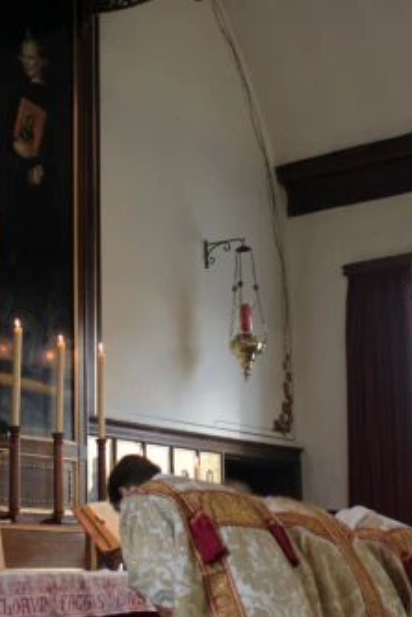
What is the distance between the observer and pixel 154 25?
412 inches

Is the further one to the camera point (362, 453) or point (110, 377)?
point (362, 453)

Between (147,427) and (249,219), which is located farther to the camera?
(249,219)

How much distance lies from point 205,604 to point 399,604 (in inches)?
41.1

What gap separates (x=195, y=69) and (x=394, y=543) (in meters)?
7.12

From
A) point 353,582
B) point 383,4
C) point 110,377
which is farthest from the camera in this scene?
point 383,4

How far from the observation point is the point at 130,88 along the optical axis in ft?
32.8

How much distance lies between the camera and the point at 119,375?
929cm

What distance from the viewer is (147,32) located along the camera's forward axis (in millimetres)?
10348

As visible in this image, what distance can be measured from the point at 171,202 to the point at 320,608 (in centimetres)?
676

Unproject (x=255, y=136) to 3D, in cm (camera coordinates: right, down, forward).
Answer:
(46, -163, 1174)

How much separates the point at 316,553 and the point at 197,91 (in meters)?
7.58

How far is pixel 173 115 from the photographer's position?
10.5 metres

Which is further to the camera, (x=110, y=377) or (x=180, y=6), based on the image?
(x=180, y=6)

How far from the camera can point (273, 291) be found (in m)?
11.6

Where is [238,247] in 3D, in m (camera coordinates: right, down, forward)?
(0.29, -0.55, 11.10)

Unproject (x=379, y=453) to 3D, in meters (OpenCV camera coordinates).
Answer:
(1.52, 1.27, 10.98)

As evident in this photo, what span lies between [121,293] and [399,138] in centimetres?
339

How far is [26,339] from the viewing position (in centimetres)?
784

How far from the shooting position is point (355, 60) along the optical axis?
1128 centimetres

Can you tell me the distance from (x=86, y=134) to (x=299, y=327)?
375cm

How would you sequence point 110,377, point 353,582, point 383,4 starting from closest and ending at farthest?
point 353,582, point 110,377, point 383,4

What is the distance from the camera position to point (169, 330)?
32.7 ft
